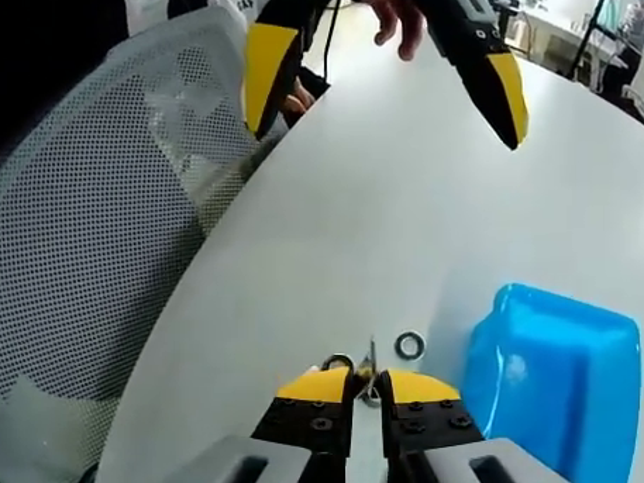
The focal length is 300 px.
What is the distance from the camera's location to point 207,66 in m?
0.227

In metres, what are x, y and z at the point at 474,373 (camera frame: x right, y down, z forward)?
(0.084, 0.077, 0.141)

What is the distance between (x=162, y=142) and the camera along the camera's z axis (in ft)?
0.712

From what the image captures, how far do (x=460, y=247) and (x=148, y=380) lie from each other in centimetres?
25.2

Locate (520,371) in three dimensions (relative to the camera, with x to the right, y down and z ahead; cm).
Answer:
(12.8, 8.9, 15.2)

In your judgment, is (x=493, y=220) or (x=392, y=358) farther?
(x=493, y=220)

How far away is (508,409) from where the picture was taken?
14.0 centimetres

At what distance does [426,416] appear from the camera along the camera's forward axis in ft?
0.235

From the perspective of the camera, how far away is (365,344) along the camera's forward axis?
0.177 meters

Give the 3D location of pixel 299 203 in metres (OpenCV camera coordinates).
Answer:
(-0.019, -0.031, 0.244)

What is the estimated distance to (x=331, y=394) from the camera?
0.289 feet

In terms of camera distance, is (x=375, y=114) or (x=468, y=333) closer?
(x=468, y=333)

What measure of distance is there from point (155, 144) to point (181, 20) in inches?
4.52

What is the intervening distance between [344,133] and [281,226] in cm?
13.0

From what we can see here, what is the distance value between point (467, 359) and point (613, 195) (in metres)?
0.315

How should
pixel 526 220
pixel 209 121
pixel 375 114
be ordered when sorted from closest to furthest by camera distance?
pixel 526 220, pixel 209 121, pixel 375 114

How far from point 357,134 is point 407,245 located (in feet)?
0.463

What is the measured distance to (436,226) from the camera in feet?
0.734

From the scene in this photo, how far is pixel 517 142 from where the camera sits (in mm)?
115

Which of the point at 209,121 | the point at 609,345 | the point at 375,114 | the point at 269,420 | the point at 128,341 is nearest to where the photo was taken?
the point at 269,420

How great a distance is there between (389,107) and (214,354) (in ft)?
1.026

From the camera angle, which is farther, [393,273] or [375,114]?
[375,114]

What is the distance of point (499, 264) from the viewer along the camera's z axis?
0.201 metres
